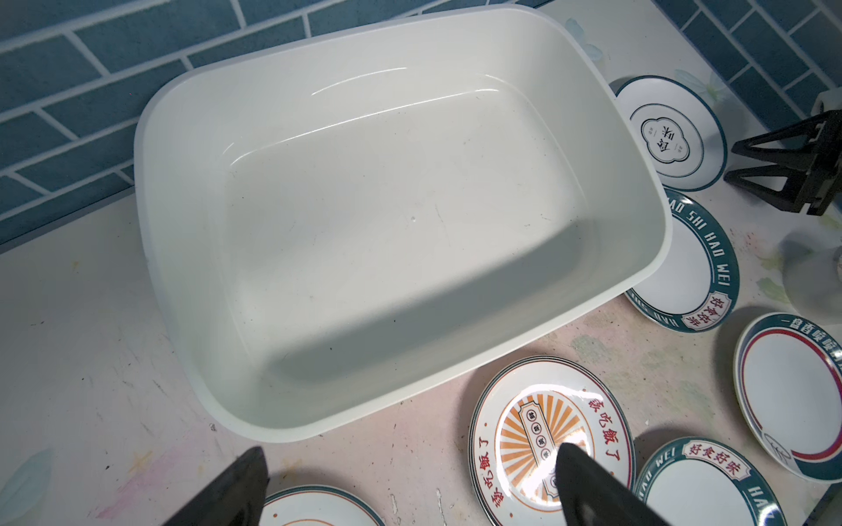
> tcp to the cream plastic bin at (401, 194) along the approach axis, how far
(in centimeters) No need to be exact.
30 cm
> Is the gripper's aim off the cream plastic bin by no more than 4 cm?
yes
